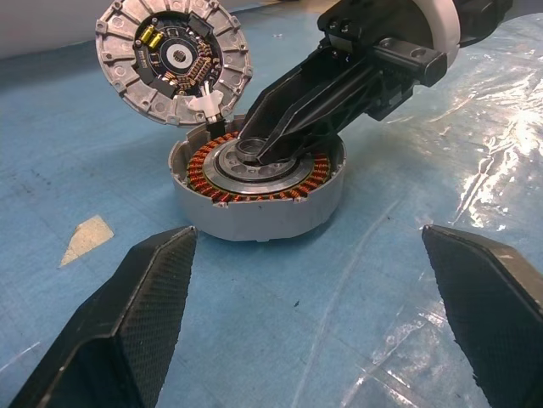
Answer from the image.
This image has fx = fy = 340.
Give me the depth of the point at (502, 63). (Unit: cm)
The point at (502, 63) sits about 39.2 centimeters away.

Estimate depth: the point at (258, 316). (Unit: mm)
Around 140 millimeters.

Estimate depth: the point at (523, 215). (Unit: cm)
The depth is 19.0 centimeters.

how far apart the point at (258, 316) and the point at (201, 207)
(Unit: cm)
5.5 centimeters or so.

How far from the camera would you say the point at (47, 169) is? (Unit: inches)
The point at (47, 169) sits about 9.2 inches away.

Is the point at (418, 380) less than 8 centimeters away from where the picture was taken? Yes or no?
No

